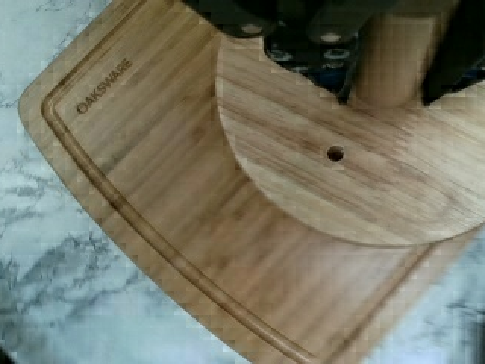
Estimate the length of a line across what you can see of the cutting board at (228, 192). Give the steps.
Real span ≈ 29.1 cm
Endpoints: (57, 60), (395, 321)
Span in pixels = √((395 − 57)² + (321 − 60)²) = 427 px
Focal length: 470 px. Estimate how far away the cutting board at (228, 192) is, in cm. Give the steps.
Distance from the camera = focal length × real span / span in pixels = 470 × 29.1 / 427 = 32.0 cm
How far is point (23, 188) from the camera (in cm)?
33.8
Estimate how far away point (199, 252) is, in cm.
31.1
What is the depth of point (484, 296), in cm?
32.4
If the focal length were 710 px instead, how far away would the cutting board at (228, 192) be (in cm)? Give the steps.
Distance from the camera = focal length × real span / span in pixels = 710 × 29.1 / 427 = 48.4 cm
